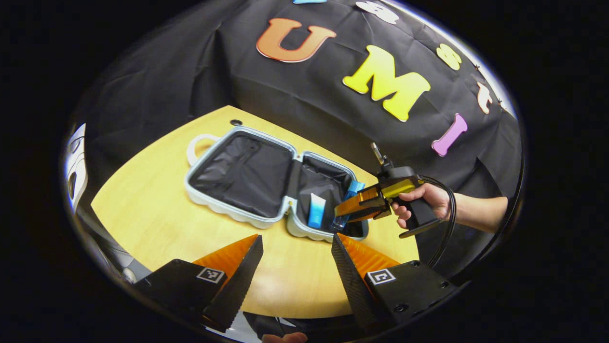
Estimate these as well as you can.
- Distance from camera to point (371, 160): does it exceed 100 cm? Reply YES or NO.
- NO
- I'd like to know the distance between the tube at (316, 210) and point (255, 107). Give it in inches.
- Roughly 22.2 in in a straight line.
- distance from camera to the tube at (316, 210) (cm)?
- Close to 38.1 cm.
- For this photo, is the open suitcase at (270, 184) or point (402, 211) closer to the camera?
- point (402, 211)
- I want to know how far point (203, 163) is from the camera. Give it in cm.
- Somewhere near 27.1 cm.
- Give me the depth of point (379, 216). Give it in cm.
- 29.7 cm.
